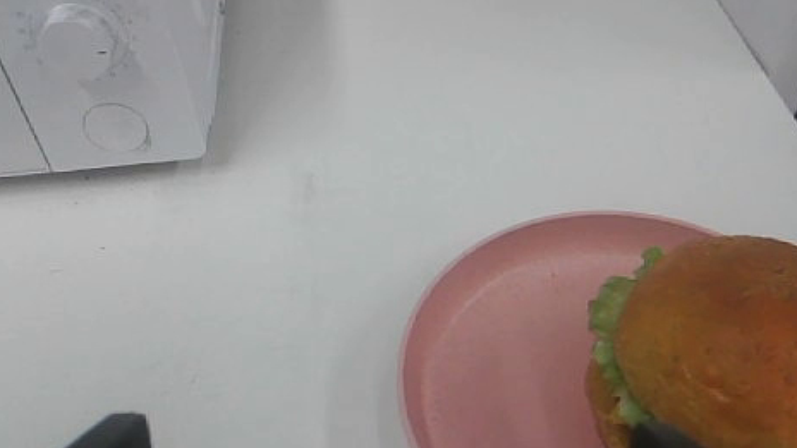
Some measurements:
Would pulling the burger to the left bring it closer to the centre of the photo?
Yes
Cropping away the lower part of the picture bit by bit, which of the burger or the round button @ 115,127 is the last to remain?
The round button
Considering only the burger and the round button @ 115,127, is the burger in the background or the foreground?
The foreground
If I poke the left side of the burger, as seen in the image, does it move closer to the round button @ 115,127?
No
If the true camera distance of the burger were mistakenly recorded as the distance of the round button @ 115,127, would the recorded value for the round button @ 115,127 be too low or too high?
Too low
